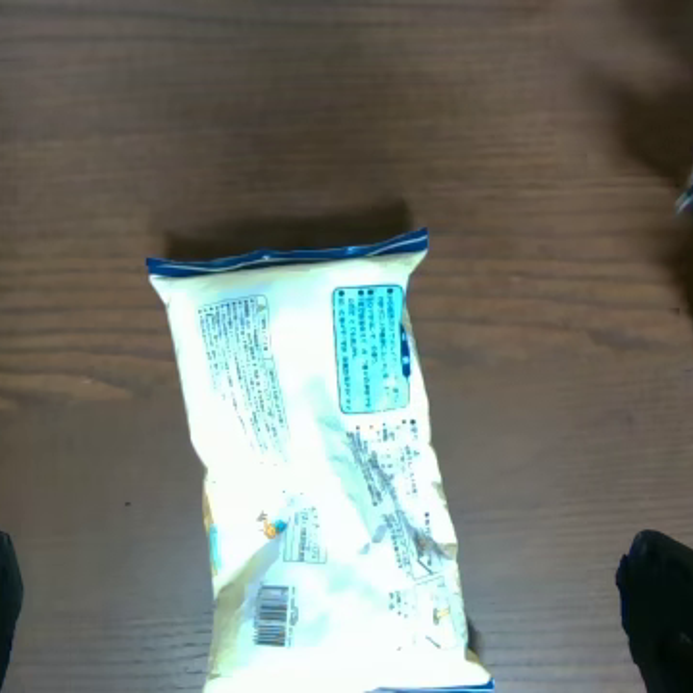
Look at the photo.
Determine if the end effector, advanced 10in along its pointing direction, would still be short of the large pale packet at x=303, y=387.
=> No.
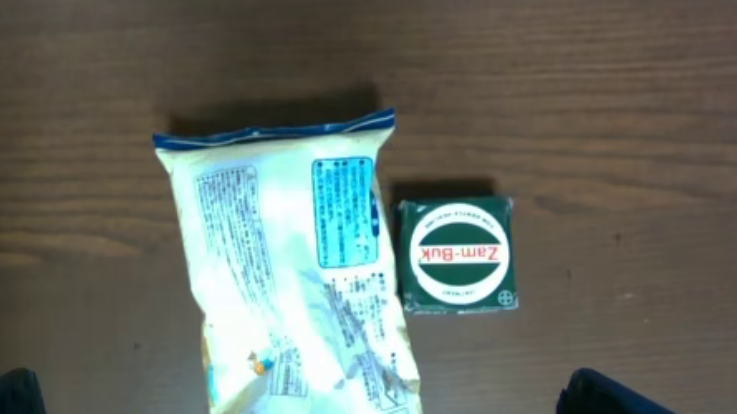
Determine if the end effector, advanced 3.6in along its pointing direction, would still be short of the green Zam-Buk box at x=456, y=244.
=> Yes.
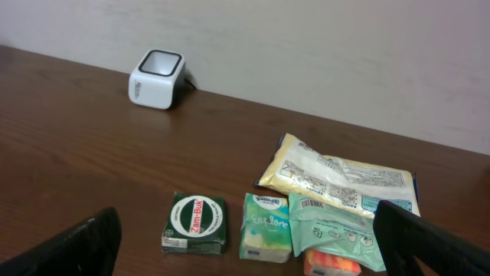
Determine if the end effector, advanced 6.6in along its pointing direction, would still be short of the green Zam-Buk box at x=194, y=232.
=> No.
